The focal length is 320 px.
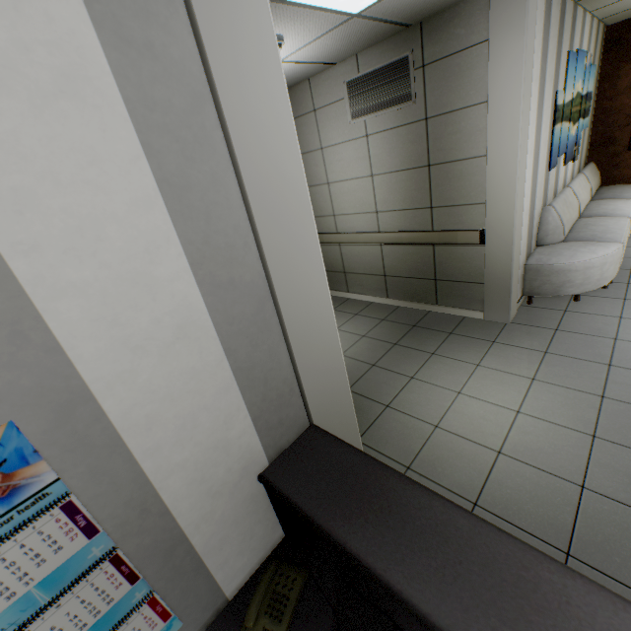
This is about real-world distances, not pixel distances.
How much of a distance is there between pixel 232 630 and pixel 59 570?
71 centimetres

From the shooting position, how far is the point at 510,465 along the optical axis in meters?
2.33

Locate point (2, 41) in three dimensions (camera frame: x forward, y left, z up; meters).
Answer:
(0.65, 0.64, 0.56)

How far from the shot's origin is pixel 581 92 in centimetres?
481

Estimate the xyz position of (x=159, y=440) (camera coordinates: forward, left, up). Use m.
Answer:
(1.02, 0.50, -0.40)

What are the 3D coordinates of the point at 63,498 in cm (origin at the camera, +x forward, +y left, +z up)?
(84, 67, -48)

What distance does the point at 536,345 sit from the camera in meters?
3.46

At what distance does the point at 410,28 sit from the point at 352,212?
2.13 m

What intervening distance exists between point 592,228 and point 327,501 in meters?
5.39

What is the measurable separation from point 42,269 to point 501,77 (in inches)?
152

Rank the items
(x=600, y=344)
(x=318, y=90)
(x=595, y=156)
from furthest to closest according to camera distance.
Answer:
(x=595, y=156) > (x=318, y=90) > (x=600, y=344)

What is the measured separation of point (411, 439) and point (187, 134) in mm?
2689

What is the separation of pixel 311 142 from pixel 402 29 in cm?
182

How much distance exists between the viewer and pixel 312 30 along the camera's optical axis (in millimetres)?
2736

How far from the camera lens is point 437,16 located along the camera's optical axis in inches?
121

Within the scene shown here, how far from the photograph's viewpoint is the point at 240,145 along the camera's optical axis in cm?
102

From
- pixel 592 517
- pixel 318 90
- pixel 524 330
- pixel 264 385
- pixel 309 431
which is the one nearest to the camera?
pixel 264 385

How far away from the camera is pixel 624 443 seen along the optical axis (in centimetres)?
230

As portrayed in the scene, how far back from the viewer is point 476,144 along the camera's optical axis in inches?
131

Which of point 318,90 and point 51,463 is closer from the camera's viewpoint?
point 51,463

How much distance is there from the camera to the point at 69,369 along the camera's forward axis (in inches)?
32.2

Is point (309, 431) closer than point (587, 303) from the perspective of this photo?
Yes
